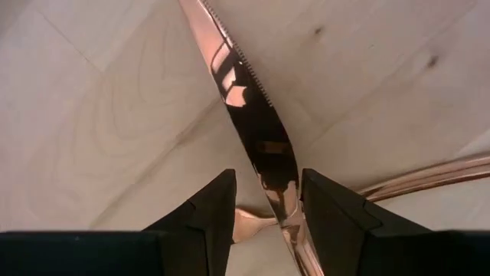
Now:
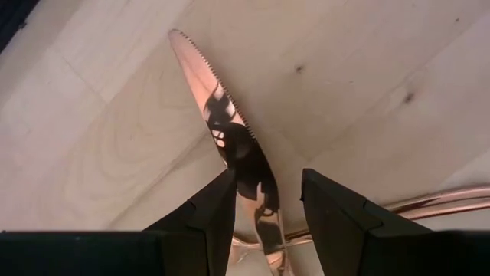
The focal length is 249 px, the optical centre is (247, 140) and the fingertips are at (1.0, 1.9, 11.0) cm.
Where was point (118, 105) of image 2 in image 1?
[114, 73]
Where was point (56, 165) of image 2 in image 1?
[46, 144]
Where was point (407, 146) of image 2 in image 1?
[427, 113]
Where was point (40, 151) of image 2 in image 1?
[27, 129]
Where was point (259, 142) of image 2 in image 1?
[276, 109]
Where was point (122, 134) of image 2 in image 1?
[120, 107]
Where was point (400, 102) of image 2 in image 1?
[422, 67]
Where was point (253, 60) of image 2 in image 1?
[268, 19]
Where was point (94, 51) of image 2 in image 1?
[83, 11]
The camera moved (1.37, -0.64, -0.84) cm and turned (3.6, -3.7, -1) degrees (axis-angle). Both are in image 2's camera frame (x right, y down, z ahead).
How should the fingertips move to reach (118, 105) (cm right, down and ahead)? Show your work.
Match in image 1: (114, 73)
Lens distortion: small
With the camera's turn undone = (114, 73) rotated by (-3.6, 3.7, 1) degrees = (137, 89)
Shift in x = 137 - 118 = 19 px
Pixels from centre = 137 - 247 = -110 px
Depth = (focal length * move right - pixels from centre * move ahead) / shift = (249 * 1.37 - (-110) * (-0.84)) / 19 = (341.13 - 92.4) / 19 = 248.73 / 19 = 13.1 cm
Right of the camera = (x - centre x) * depth / focal length = (118 - 247) * 13.1 / 249 = -6.8 cm
Down from the camera = (y - centre y) * depth / focal length = (105 - 140) * 13.1 / 249 = -1.8 cm
Offset = (right, down, depth) - fingertips = (-6.8, -1.8, 13.1) - (1.0, 1.9, 11.0) = (-7.8, -3.7, 2.1) cm
Between the fingers? no
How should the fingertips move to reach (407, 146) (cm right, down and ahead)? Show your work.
Match in image 1: (427, 113)
Lens distortion: small
With the camera's turn undone = (427, 113) rotated by (-3.6, 3.7, 1) degrees = (452, 131)
Shift in x = 452 - 407 = 45 px
Pixels from centre = 452 - 247 = 205 px
Depth = (focal length * move right - pixels from centre * move ahead) / shift = (249 * 1.37 - 205 * (-0.84)) / 45 = (341.13 - (-172.2)) / 45 = 513.33 / 45 = 11.4 cm
Right of the camera = (x - centre x) * depth / focal length = (407 - 247) * 11.4 / 249 = 7.3 cm
Down from the camera = (y - centre y) * depth / focal length = (146 - 140) * 11.4 / 249 = 0.3 cm
Offset = (right, down, depth) - fingertips = (7.3, 0.3, 11.4) - (1.0, 1.9, 11.0) = (6.3, -1.6, 0.4) cm
Between the fingers? no
